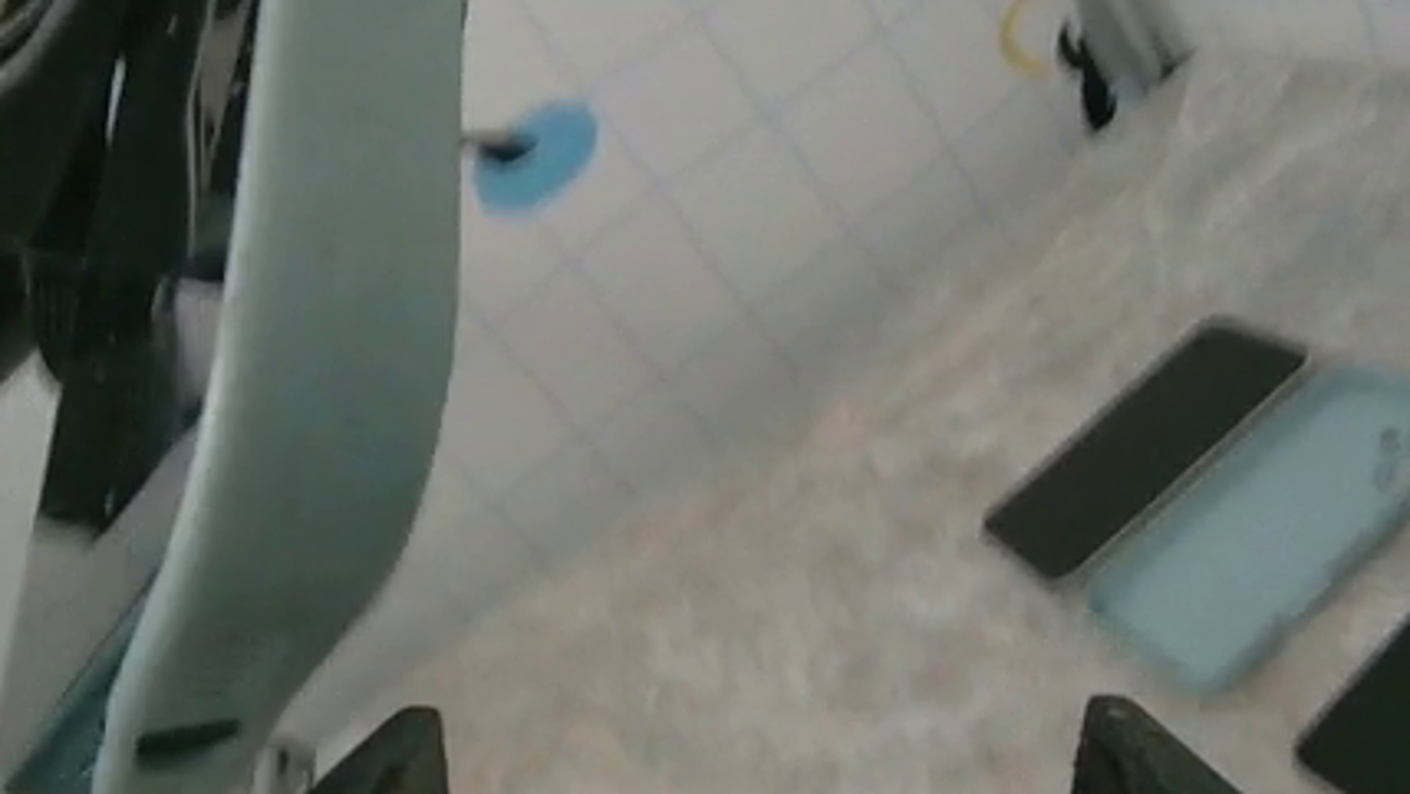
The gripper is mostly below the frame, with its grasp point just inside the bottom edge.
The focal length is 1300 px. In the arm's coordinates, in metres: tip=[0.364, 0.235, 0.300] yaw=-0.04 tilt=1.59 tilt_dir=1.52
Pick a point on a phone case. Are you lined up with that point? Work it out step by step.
Phone case: pixel (334, 235)
Where the gripper would land if lowered vertically: below the picture
Offset right in the picture ~ 0.007 m
Offset up in the picture ~ -0.012 m (measured parallel to the ground, though from here the point appears above the landing spot)
Picture right, in the arm's axes = (cos(yaw), sin(yaw)) = (cos(-0.04), sin(-0.04)) = (0.999, -0.040)
Picture up, in the arm's axes = (-sin(yaw), cos(yaw)) = (0.040, 0.999)
Move = offset right * picture right + offset up * picture up = 0.007 * (0.999, -0.040) + (-0.012) * (0.040, 0.999) = (0.007, -0.012) m
Goal = tip + move = (0.364, 0.235) + (0.007, -0.012) = (0.371, 0.223) m
Length of the move = sqrt(0.007**2 + (-0.012)**2) = 0.014 m
Lined up (within 0.02 m)? 0.014 < 0.02, so yes
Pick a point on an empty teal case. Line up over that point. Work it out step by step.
Empty teal case: pixel (1293, 532)
Where the gripper would land if lowered vertically: below the picture
Offset right in the picture ~ 0.050 m
Offset up in the picture ~ 0.318 m
Picture right, in the arm's axes = (cos(yaw), sin(yaw)) = (cos(-0.04), sin(-0.04)) = (0.999, -0.040)
Picture up, in the arm's axes = (-sin(yaw), cos(yaw)) = (0.040, 0.999)
Move = offset right * picture right + offset up * picture up = 0.050 * (0.999, -0.040) + 0.318 * (0.040, 0.999) = (0.063, 0.316) m
Goal = tip + move = (0.364, 0.235) + (0.063, 0.316) = (0.427, 0.551) m
Length of the move = sqrt(0.063**2 + 0.316**2) = 0.322 m
Already lined up (within 0.02 m)? 0.322 >= 0.02, so no
